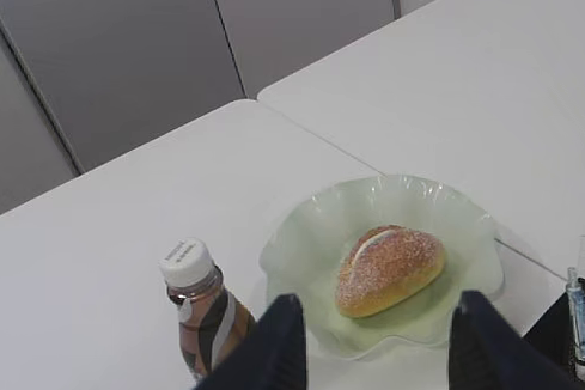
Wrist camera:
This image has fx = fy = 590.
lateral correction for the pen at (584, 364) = right
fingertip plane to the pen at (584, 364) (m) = 0.206
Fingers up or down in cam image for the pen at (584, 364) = down
